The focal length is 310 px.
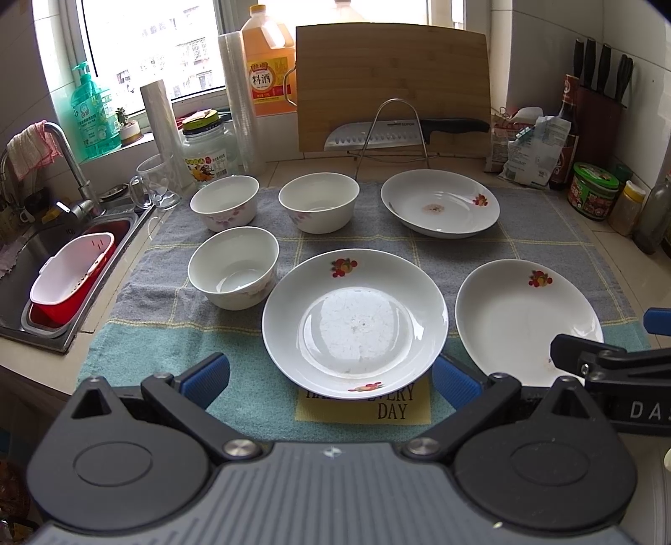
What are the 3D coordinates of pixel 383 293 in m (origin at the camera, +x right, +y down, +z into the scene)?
(0.057, 0.013, 0.342)

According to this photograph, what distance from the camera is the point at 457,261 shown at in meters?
0.376

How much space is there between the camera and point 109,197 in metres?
0.607

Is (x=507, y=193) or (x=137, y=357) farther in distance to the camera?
(x=507, y=193)

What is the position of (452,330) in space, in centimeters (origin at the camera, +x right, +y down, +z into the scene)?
(12.4, 5.1, 30.5)

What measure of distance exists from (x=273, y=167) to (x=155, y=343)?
1.414 feet

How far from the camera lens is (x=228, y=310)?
1.130 feet

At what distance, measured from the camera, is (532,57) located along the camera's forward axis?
1.333 feet

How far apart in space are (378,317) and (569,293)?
234 mm

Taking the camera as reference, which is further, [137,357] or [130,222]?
[130,222]

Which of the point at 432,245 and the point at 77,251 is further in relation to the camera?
the point at 77,251

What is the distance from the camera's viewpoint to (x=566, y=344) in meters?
0.120

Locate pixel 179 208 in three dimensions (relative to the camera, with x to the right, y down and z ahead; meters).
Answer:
(-0.289, -0.139, 0.531)

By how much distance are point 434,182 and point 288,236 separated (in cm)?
25.5

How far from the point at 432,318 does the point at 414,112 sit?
0.350 meters

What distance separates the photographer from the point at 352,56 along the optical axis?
439 millimetres

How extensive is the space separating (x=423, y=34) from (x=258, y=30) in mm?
308

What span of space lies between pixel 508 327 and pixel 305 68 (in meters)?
0.508

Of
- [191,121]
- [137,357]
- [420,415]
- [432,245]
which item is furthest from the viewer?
[191,121]

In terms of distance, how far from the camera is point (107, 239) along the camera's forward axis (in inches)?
19.90

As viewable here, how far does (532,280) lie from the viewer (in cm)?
32.0

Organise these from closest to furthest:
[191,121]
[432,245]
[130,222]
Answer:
[432,245]
[191,121]
[130,222]

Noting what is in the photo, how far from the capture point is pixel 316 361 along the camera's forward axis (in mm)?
288
